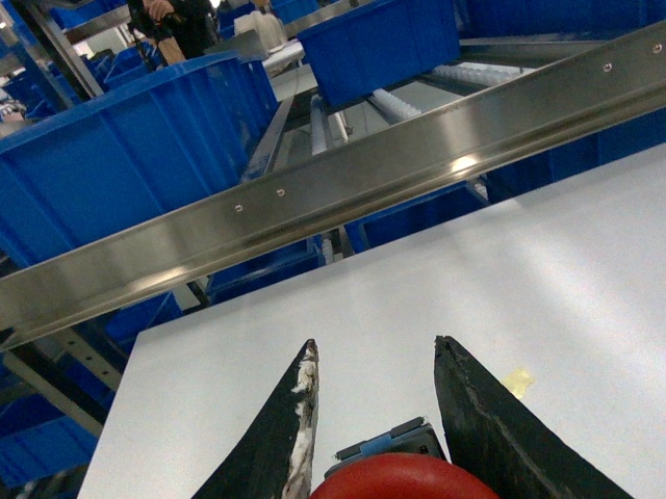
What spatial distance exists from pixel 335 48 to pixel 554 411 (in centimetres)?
81.5

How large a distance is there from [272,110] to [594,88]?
80.8 centimetres

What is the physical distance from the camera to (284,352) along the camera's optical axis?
1.673 feet

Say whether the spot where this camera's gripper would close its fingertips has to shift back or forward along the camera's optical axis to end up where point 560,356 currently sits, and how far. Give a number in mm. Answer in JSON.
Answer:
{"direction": "forward", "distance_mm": 291}

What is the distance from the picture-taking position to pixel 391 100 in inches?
30.63

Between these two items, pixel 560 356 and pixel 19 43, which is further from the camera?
pixel 19 43

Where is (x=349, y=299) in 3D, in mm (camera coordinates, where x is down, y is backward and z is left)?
(55, -545, -8)

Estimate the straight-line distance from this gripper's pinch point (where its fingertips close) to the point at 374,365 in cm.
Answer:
36.6

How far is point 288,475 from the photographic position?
65 millimetres

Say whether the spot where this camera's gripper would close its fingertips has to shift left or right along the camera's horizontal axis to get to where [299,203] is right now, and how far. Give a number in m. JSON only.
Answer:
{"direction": "left", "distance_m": 0.063}

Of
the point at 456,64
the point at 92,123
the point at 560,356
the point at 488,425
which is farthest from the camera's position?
the point at 456,64

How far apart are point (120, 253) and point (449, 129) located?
0.430 metres

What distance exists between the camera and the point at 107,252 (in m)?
0.522

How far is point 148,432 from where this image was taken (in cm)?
48.6

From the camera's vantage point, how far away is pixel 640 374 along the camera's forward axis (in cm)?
35.5

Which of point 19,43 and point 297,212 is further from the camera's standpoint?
point 19,43

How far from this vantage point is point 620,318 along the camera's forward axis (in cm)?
40.2

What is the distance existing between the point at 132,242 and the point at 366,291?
0.298m

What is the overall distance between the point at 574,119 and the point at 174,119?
470 millimetres

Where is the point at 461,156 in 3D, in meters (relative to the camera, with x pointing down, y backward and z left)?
(-0.124, -0.516, -0.145)

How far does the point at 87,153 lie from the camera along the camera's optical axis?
47.4cm

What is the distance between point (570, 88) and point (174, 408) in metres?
0.600

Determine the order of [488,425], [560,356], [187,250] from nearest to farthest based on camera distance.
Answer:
1. [488,425]
2. [560,356]
3. [187,250]

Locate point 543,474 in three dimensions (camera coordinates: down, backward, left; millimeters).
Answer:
(32, -61, -29)

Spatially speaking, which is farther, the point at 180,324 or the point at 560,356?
the point at 180,324

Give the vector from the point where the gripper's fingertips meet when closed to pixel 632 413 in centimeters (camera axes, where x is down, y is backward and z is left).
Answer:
(10.2, -23.4, -22.2)

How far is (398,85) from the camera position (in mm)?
959
